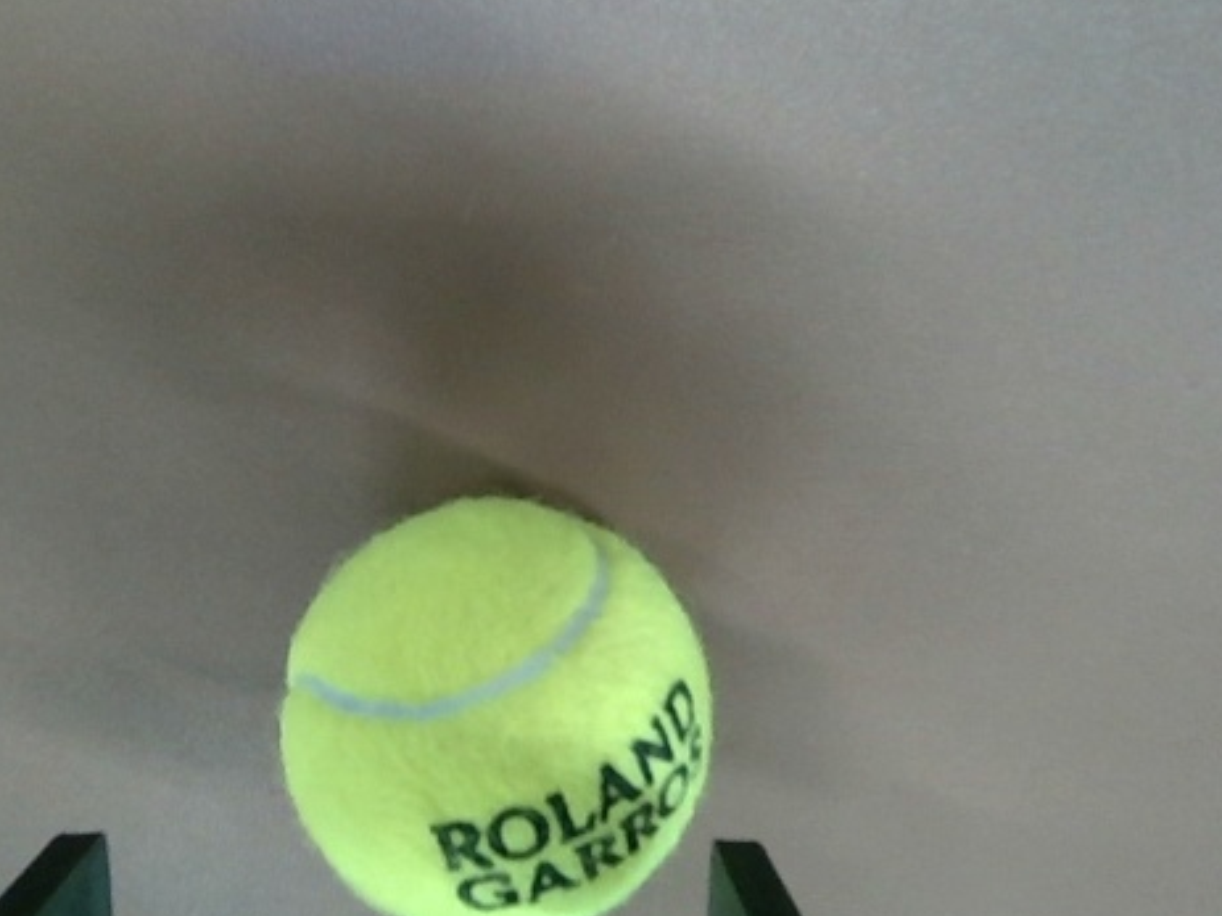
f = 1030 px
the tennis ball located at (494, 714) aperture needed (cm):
6.2
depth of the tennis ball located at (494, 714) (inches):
5.2
